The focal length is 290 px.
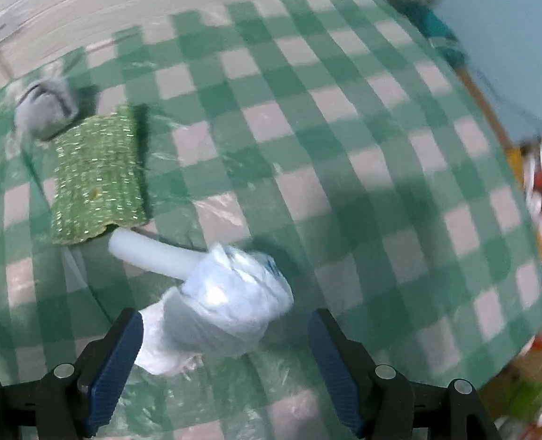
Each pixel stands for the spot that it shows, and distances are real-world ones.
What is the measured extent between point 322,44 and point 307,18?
0.131ft

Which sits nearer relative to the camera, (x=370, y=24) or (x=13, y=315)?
(x=13, y=315)

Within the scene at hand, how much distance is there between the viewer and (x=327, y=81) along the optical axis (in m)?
0.23

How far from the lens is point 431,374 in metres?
0.16

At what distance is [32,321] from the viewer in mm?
146

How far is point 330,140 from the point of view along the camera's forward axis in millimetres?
210

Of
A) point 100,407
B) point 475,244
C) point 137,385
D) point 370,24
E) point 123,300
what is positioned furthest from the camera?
point 370,24

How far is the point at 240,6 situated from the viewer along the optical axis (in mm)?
233

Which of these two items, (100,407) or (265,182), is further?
(265,182)

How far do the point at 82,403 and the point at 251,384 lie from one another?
0.11 metres

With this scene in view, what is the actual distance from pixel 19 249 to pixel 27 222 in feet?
0.08

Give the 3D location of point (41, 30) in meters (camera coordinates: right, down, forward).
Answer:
(-0.582, -0.539, 0.469)

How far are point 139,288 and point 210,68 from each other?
186mm

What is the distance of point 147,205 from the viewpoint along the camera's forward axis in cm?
18.7

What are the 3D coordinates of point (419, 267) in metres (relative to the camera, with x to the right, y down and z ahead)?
(0.104, 0.031, 0.182)

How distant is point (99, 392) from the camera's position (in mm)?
57

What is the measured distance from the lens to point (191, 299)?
12.8 cm
